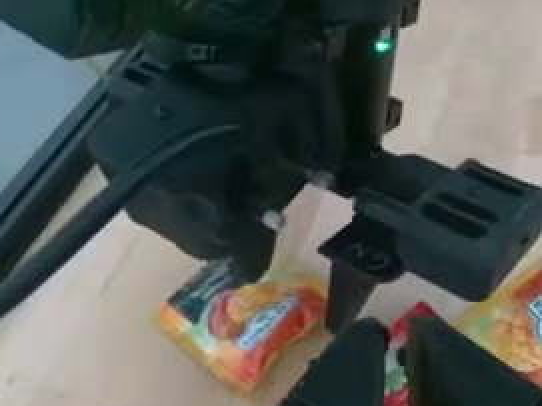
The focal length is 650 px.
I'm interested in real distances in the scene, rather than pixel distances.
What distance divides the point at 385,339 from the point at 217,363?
7.90 inches

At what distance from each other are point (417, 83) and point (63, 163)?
221 mm

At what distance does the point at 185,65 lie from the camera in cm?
20.5

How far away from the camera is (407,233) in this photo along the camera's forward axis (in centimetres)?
19.5

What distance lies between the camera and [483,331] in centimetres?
26.4

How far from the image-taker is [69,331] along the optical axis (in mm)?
329

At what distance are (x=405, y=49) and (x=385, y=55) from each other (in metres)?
0.23

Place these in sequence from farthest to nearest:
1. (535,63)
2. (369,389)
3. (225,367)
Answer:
(535,63) > (225,367) > (369,389)

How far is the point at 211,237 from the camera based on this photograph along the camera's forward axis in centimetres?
19.2

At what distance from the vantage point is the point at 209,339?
29.3 centimetres

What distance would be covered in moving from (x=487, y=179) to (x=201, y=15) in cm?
10.4

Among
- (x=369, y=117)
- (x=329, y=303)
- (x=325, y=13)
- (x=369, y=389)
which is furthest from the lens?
(x=329, y=303)

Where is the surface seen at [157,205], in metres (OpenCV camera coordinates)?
(-0.032, 0.001, 0.190)

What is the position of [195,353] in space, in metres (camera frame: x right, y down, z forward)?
(-0.034, 0.068, 0.294)

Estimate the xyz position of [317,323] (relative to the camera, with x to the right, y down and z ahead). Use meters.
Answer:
(0.021, 0.054, 0.291)

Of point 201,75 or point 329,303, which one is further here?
point 329,303

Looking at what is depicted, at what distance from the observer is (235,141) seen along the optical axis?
7.23 inches

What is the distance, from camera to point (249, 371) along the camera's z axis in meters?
0.28

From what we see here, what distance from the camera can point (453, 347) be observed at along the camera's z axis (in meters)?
0.09

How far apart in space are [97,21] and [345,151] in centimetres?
10.0

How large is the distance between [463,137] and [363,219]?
0.17m

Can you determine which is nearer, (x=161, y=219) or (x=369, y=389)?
(x=369, y=389)

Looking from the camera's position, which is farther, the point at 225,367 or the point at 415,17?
the point at 225,367
